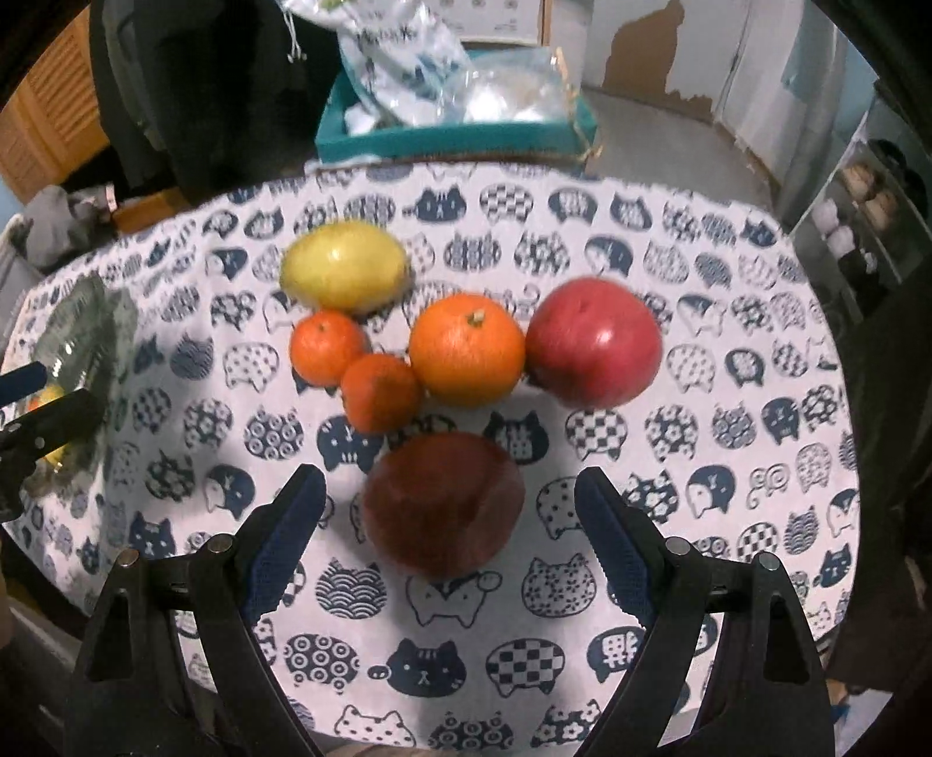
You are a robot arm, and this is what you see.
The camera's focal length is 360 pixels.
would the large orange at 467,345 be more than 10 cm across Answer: No
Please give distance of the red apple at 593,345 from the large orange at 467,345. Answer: 6.0 cm
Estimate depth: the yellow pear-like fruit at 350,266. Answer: 18.7 cm
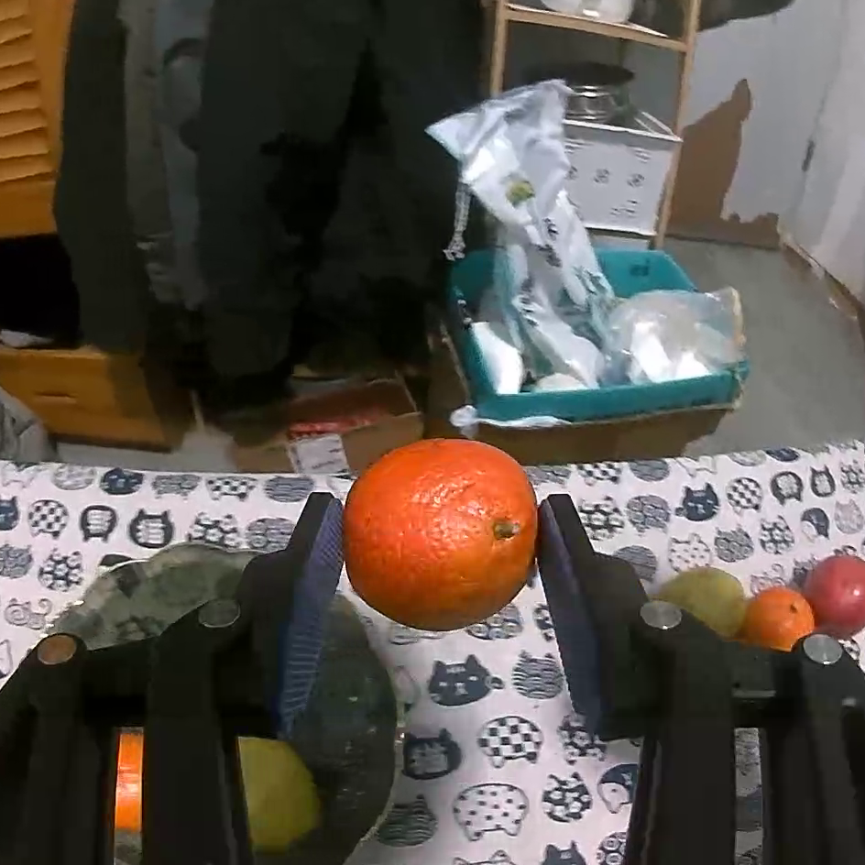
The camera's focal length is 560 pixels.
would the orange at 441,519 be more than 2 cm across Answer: Yes
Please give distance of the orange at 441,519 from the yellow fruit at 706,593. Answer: 31.9 cm
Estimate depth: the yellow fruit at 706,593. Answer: 33.1 cm
